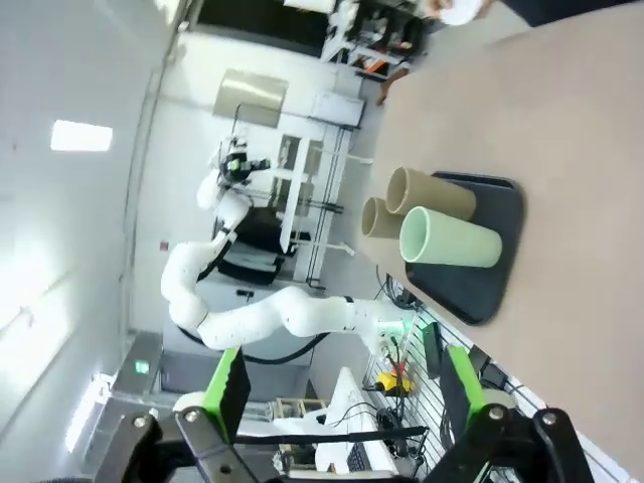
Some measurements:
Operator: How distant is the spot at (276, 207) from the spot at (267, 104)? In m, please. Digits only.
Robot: 1.284
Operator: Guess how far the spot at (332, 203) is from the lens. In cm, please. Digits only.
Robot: 430.2
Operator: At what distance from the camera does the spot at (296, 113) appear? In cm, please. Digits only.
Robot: 418.0
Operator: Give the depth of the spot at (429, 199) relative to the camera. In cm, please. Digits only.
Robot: 61.0
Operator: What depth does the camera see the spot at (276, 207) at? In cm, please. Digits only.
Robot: 432.8
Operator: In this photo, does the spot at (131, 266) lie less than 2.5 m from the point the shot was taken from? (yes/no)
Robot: No.
